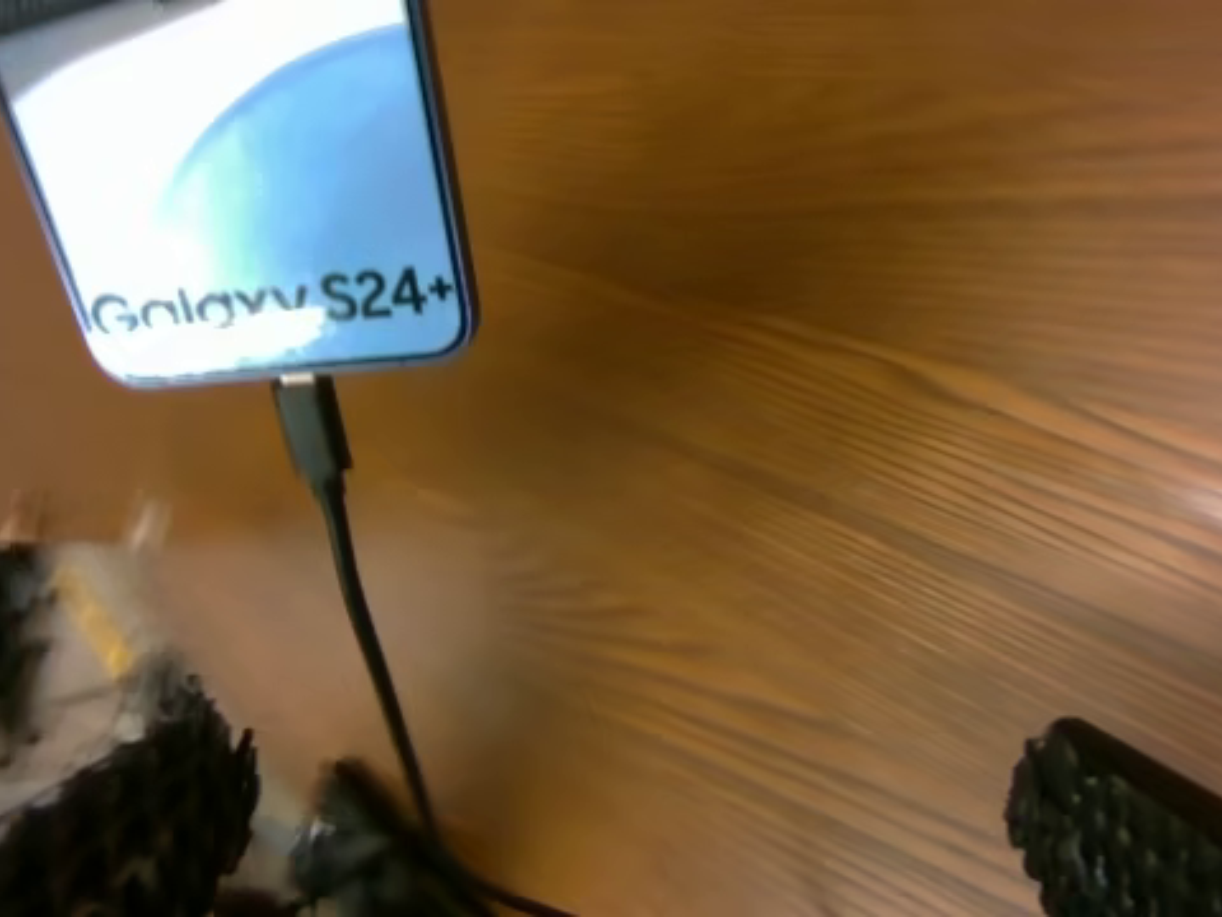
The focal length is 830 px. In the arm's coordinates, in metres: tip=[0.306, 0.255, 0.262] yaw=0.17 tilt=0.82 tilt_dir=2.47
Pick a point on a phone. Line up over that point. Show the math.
Phone: at (230, 126)
Where the gripper would land: (1070, 637)
Offset right in the picture ≈ -0.078 m
Offset up in the picture ≈ 0.097 m
Picture right, in the arm's axes = (cos(yaw), sin(yaw)) = (cos(0.17), sin(0.17)) = (0.986, 0.169)
Picture up, in the arm's axes = (-sin(yaw), cos(yaw)) = (-0.169, 0.986)
Move = offset right × picture right + offset up × picture up = -0.078 × (0.986, 0.169) + 0.097 × (-0.169, 0.986) = (-0.093, 0.082) m
New position = tip + move = (0.306, 0.255) + (-0.093, 0.082) = (0.213, 0.337) m
Length of the move = √((-0.093)² + 0.082²) = 0.124 m
Already lined up (within 0.02 m)? 0.124 ≥ 0.02, so no
